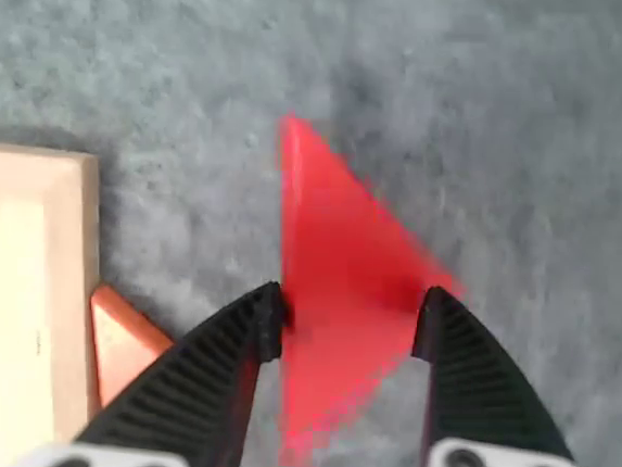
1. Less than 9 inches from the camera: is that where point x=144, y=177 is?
Yes
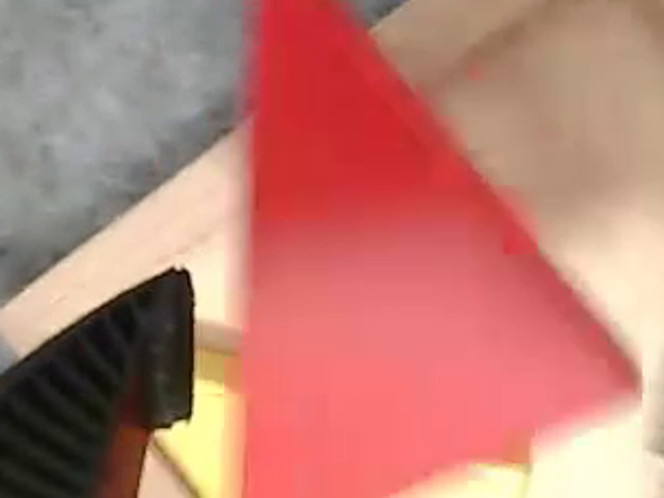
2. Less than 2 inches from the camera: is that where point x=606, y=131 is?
No
